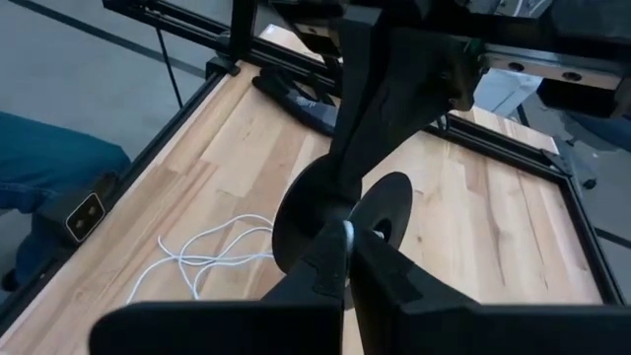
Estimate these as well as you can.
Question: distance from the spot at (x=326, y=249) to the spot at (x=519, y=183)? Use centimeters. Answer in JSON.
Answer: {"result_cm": 68.8}

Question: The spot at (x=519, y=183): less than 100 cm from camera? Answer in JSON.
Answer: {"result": true}

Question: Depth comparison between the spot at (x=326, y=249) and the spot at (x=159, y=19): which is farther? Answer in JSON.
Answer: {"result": "spot at (x=159, y=19)"}

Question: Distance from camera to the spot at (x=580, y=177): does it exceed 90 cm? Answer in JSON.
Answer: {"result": true}

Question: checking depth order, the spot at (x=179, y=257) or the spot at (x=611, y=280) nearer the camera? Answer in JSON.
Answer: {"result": "spot at (x=179, y=257)"}

